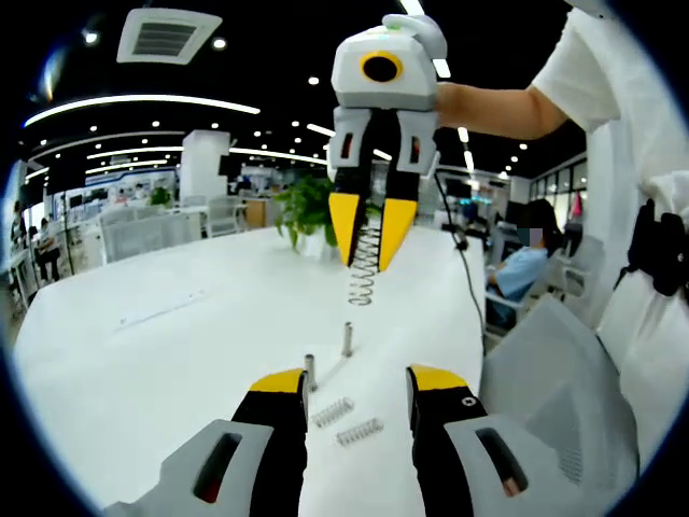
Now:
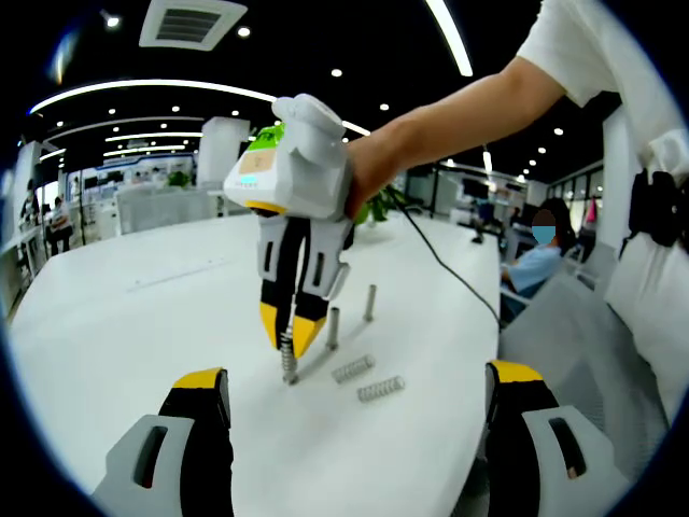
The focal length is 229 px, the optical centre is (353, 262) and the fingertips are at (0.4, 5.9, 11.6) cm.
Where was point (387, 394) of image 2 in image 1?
[366, 437]
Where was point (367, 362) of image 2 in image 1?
[346, 403]
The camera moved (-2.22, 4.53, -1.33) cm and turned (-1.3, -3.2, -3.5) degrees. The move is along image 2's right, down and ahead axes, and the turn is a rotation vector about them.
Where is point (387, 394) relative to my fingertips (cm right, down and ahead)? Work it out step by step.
In image 1: (366, 437)
Lens distortion: too large to triangulate
Depth by eye: about 21.4 cm
Right of the camera: about 3.6 cm
Down from the camera: about 14.1 cm
From the fingertips = (right, down, depth) - fingertips = (3.6, 14.1, 21.4) - (0.4, 5.9, 11.6) = (3.2, 8.2, 9.8) cm
Between the fingers? no
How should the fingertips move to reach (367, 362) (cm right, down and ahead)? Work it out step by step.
In image 1: (346, 403)
Lens distortion: too large to triangulate
Depth by eye: about 25.3 cm
Right of the camera: about 1.7 cm
Down from the camera: about 11.8 cm
From the fingertips = (right, down, depth) - fingertips = (1.7, 11.8, 25.3) - (0.4, 5.9, 11.6) = (1.3, 5.9, 13.7) cm
Between the fingers? no
